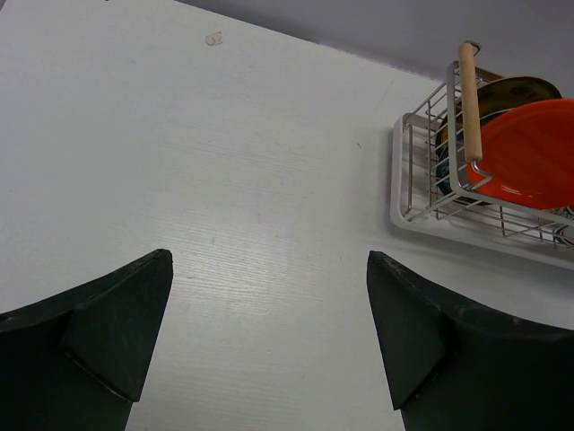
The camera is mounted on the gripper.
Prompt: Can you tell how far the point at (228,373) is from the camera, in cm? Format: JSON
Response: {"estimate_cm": 38.3}

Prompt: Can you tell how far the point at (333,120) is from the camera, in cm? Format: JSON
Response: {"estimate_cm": 52.6}

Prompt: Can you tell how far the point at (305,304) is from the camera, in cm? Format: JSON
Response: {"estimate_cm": 42.8}

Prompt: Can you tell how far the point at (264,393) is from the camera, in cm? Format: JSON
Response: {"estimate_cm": 38.5}

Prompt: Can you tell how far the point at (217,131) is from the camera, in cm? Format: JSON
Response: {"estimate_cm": 47.4}

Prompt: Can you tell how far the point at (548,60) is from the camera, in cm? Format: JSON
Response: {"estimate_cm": 56.2}

